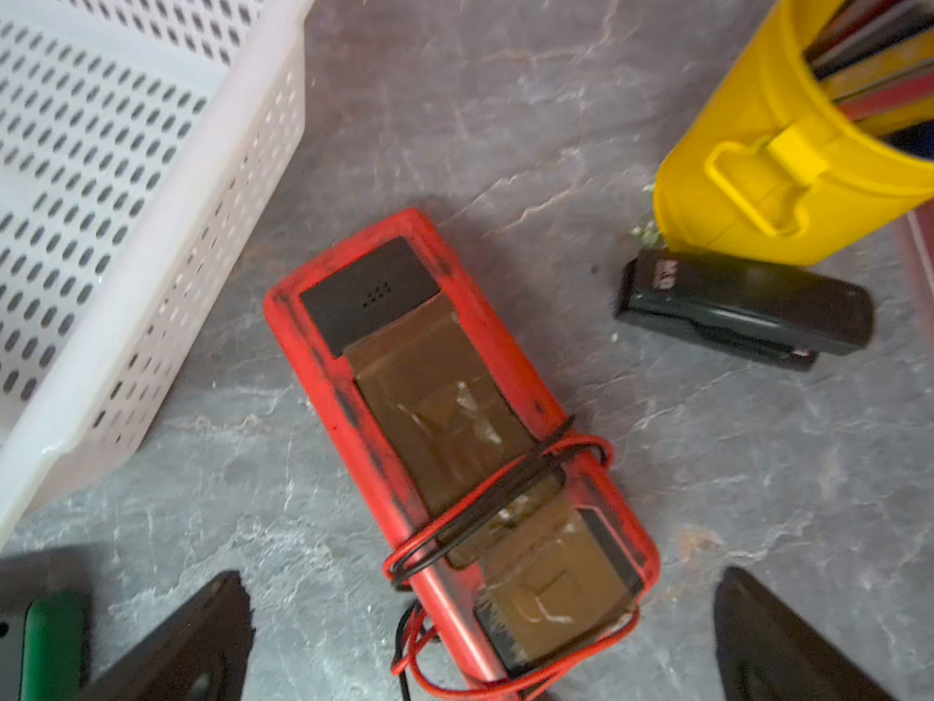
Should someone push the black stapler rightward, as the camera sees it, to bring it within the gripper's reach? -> No.
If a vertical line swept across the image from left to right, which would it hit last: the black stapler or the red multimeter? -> The black stapler.
